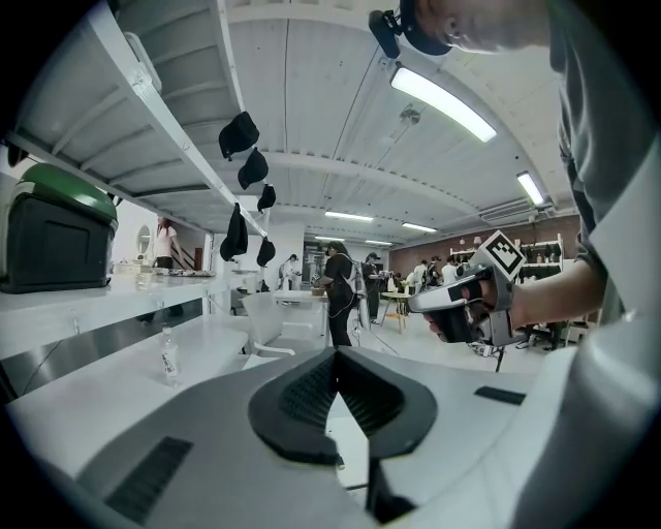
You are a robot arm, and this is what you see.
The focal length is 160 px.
farther from camera: the spot at pixel x=319, y=224 or the spot at pixel x=307, y=148?
Of the spot at pixel x=319, y=224 and the spot at pixel x=307, y=148, the one farther from the camera is the spot at pixel x=319, y=224.
Between the spot at pixel x=457, y=291 and the spot at pixel x=210, y=321, which is further from where the shot was taken?
From the camera's viewpoint, the farther of the spot at pixel x=210, y=321 and the spot at pixel x=457, y=291 is the spot at pixel x=210, y=321.
Report the depth value at the spot at pixel x=286, y=164.
The spot at pixel x=286, y=164 is at a depth of 2.13 m.
What is the distance between the spot at pixel x=210, y=321 and the spot at pixel x=457, y=291, measured point to point?
The estimated distance from the spot at pixel x=457, y=291 to the spot at pixel x=210, y=321 is 1.61 m.
What distance separates the spot at pixel x=464, y=273 from the camera?
Relative to the camera, the spot at pixel x=464, y=273 sits at a depth of 0.21 m.
